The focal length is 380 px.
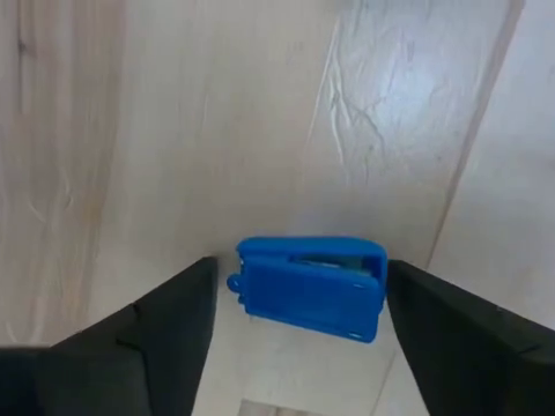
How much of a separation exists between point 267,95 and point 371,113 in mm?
27

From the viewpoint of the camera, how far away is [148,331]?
0.209 ft

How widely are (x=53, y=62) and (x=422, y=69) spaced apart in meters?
0.094

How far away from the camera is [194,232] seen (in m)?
0.107

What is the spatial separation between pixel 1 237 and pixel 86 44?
6.1 centimetres

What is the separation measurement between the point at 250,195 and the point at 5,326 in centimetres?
8.8

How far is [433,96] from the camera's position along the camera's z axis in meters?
0.098

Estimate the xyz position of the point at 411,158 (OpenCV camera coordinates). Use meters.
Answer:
(0.036, -0.013, 0.102)

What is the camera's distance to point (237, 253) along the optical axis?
0.355 ft

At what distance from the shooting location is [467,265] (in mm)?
109

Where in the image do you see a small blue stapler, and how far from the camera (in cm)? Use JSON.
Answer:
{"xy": [310, 287], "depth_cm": 9.1}

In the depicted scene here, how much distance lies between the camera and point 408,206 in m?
0.105

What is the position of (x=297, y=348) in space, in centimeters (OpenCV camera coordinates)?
(0.6, 4.4, 11.6)

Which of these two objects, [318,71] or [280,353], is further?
[280,353]

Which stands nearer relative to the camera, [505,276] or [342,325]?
[342,325]

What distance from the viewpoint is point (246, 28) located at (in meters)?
0.093

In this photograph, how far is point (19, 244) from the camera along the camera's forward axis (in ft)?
0.353
